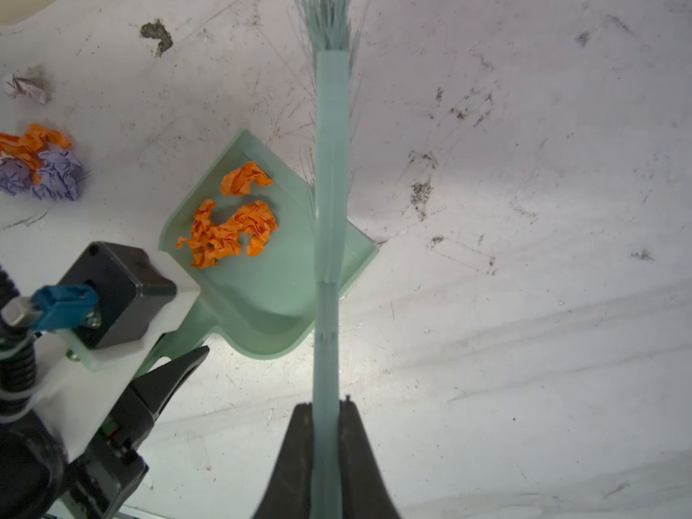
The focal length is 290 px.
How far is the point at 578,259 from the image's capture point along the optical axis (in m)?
0.227

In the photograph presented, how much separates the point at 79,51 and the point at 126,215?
0.469ft

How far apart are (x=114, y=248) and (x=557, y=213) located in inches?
10.74

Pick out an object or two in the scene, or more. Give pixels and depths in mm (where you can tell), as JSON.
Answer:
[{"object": "brush", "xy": [332, 180]}, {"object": "pale wad", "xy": [27, 85], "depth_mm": 234}]

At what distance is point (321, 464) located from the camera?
0.078 meters

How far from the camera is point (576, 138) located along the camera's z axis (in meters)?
0.216

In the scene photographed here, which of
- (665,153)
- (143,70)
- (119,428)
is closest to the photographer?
(119,428)

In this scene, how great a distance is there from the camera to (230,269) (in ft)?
0.823

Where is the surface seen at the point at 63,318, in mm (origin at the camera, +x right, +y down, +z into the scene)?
(-102, 20, 97)

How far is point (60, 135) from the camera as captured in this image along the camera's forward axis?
0.806 feet

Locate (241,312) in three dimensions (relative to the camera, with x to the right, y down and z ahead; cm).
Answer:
(-9.4, 4.4, 25.4)

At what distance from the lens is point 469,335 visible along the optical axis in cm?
24.0

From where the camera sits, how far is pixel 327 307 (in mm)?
90

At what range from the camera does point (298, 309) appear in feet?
0.821

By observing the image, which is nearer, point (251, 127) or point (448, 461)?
point (251, 127)

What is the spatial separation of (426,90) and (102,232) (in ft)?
1.016

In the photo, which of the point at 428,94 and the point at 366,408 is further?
the point at 366,408

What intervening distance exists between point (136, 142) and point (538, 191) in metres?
0.332
